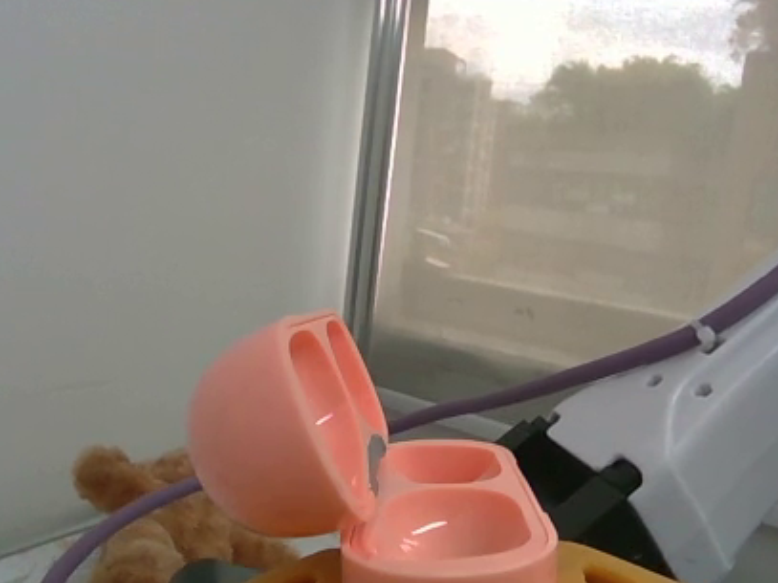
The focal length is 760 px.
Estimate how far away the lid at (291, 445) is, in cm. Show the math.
Real size ≈ 2.0 cm
Opposite edges: (250, 337), (324, 533)
Apparent size = √((324 − 250)² + (533 − 337)²) = 210 px
Distance = focal length × real size / apparent size = 760 × 2.0 / 210 = 7.2 cm
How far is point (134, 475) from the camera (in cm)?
61.4
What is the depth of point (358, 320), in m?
1.039
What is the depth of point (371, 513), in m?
0.073
